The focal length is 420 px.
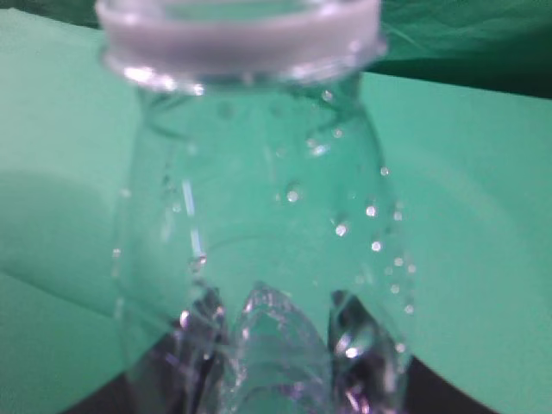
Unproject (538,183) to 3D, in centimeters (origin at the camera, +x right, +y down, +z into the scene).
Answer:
(19.8, -0.7, 32.4)

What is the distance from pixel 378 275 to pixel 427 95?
229mm

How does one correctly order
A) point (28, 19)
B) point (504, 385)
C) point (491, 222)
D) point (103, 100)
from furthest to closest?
1. point (28, 19)
2. point (103, 100)
3. point (491, 222)
4. point (504, 385)

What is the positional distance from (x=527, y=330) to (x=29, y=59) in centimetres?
59.7

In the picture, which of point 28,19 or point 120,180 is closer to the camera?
point 120,180

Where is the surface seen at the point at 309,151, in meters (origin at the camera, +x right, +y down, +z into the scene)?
(0.027, -0.035, 0.362)

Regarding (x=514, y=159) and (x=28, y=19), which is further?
(x=28, y=19)

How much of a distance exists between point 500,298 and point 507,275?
19 millimetres

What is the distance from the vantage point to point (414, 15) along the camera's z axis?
1.419 ft

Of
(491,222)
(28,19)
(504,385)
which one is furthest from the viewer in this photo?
(28,19)

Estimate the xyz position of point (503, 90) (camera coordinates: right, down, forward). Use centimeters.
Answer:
(23.0, -10.3, 43.6)

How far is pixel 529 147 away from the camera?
354mm

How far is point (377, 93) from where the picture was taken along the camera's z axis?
43.5cm

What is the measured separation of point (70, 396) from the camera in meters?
0.242

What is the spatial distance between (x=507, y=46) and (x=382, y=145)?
0.164m

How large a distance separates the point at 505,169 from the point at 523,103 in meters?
0.099

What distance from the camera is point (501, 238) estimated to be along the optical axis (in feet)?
0.959

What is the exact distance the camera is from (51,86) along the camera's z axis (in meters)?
0.489

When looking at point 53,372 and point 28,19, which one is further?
point 28,19

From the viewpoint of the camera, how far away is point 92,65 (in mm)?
517

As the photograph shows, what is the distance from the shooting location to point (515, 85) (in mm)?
429

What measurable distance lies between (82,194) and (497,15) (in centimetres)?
40.8

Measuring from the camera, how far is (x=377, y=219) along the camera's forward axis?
306 mm
